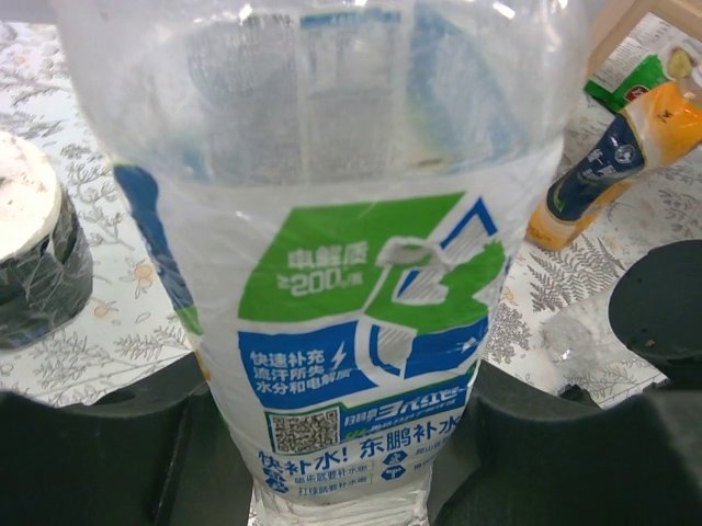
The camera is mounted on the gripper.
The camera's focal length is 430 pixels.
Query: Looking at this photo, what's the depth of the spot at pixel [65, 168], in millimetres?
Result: 366 millimetres.
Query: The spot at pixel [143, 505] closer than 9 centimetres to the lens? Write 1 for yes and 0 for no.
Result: 1
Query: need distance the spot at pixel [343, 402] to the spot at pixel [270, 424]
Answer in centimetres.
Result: 1.2 centimetres.
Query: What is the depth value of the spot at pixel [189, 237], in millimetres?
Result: 45 millimetres.
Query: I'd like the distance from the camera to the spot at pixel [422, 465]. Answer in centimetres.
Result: 8.6 centimetres.
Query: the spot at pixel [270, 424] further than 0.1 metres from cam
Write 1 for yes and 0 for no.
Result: 0
